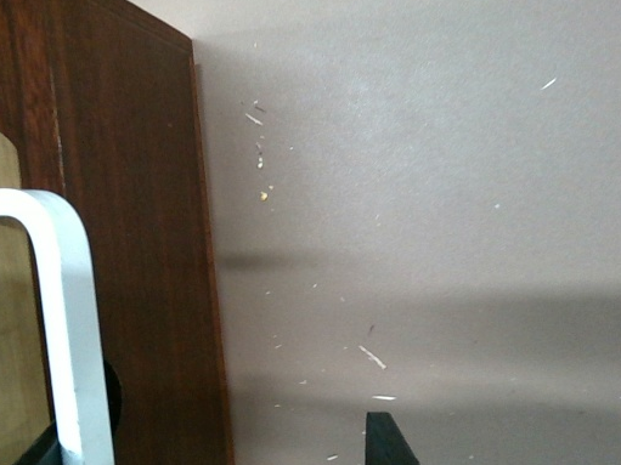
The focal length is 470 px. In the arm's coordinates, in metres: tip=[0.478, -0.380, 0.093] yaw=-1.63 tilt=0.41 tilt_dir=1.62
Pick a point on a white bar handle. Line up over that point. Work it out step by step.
White bar handle: pixel (54, 226)
Where the gripper would land: (314, 338)
Offset right in the image: about -0.027 m
Offset up in the image: about 0.074 m
Image right, in the arm's axes = (cos(yaw), sin(yaw)) = (cos(-1.63), sin(-1.63)) = (-0.059, -0.998)
Image up, in the arm's axes = (-sin(yaw), cos(yaw)) = (0.998, -0.059)
Move = offset right * image right + offset up * image up = -0.027 * (-0.059, -0.998) + 0.074 * (0.998, -0.059) = (0.075, 0.023) m
New position = tip + move = (0.478, -0.380) + (0.075, 0.023) = (0.553, -0.357) m
Distance to move = sqrt(0.075^2 + 0.023^2) = 0.078 m
Lined up before the move (within 0.02 m)? 0.078 >= 0.02, so no
